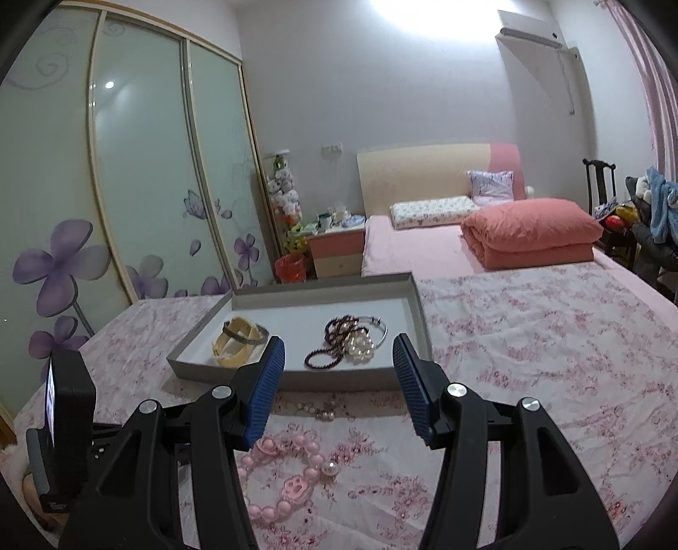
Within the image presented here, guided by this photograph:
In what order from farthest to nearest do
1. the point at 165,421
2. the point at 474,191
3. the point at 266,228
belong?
the point at 266,228 > the point at 474,191 > the point at 165,421

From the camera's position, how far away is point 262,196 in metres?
2.204

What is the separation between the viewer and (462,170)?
73.16 inches

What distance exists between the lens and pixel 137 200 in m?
0.930

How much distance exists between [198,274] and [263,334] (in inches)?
49.49

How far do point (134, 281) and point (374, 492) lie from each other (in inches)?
48.17

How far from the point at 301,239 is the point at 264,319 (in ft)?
5.834

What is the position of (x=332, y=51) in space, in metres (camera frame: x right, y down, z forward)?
(-0.055, -1.944, 1.652)

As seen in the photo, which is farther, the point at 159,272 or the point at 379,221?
the point at 379,221

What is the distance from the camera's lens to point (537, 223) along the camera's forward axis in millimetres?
885

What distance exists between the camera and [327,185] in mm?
2159

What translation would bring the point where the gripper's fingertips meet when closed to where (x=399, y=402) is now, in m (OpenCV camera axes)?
(0.055, 0.082, 0.087)

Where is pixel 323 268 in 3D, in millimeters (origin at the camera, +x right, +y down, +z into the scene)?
(-119, -52, 2112)

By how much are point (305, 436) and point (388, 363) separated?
0.118m

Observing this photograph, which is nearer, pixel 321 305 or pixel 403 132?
pixel 321 305

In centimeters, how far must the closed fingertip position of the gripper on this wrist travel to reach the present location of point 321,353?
18.4

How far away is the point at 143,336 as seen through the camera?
405mm

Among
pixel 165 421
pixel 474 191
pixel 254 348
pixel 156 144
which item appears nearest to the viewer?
pixel 165 421

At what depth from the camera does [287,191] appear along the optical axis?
205.3 centimetres

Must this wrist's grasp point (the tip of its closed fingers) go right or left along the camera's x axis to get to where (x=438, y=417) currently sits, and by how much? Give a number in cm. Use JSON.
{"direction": "right", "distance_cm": 2.9}

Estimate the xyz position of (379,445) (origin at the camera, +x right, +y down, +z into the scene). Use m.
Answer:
(0.033, 0.140, 0.179)

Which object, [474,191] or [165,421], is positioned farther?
[474,191]

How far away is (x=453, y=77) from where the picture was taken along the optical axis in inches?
62.71

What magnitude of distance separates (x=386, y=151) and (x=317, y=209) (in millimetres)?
784

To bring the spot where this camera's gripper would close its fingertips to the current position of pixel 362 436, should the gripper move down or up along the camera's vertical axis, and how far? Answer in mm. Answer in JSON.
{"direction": "down", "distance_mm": 101}

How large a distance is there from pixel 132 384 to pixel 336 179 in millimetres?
2117

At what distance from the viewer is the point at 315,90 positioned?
1831 millimetres
